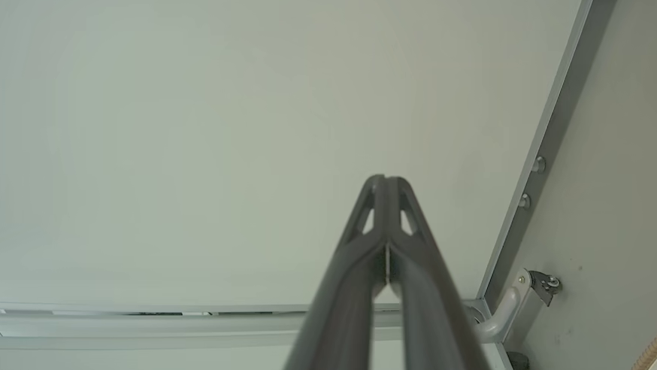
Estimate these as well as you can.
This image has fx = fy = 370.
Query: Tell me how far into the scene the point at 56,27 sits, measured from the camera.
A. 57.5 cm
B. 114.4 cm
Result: A
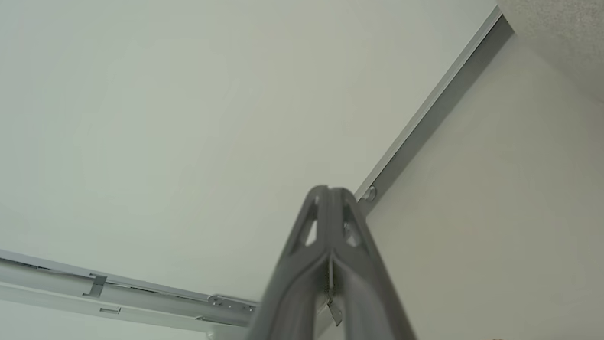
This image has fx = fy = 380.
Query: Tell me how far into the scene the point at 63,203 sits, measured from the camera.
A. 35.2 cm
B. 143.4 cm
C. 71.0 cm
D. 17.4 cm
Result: C
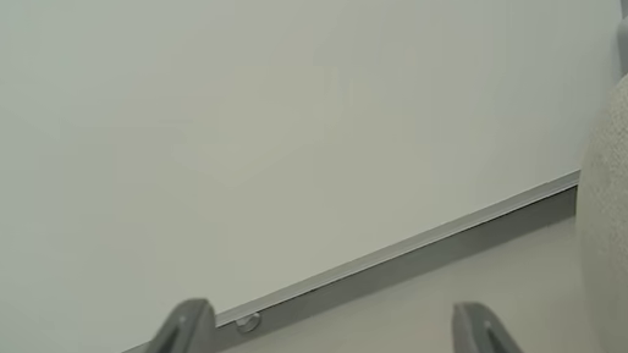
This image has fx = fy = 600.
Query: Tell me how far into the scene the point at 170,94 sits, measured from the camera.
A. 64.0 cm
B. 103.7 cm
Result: A
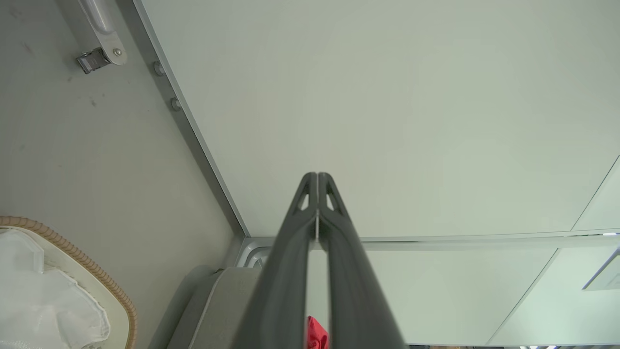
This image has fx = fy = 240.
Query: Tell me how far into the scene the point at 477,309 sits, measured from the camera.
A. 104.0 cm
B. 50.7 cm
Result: A
